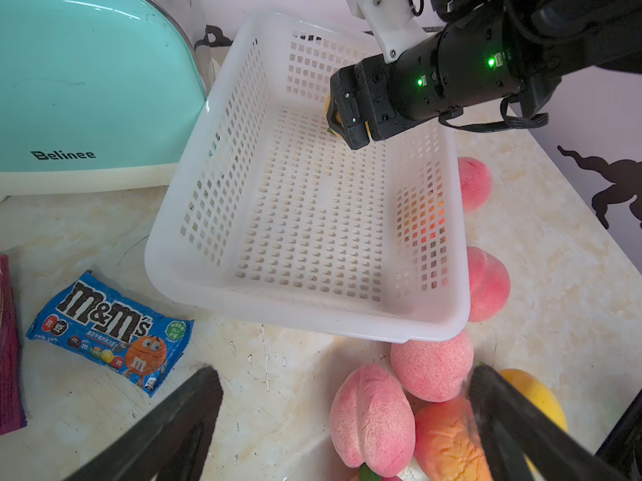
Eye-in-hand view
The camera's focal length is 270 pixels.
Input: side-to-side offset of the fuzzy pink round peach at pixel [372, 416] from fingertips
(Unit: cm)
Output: Right: 2.5 centimetres.
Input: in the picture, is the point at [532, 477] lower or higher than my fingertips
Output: Lower.
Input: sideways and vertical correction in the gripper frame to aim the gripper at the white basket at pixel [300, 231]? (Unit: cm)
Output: Left: 5.0 centimetres, then down: 6.1 centimetres.
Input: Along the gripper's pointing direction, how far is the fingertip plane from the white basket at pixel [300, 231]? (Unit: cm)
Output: 23.1 centimetres.
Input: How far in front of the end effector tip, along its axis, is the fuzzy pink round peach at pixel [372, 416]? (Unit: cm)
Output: 6.8 centimetres.
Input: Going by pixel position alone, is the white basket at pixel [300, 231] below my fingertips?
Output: No.
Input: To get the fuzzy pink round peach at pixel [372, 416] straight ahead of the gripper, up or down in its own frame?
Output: Down.
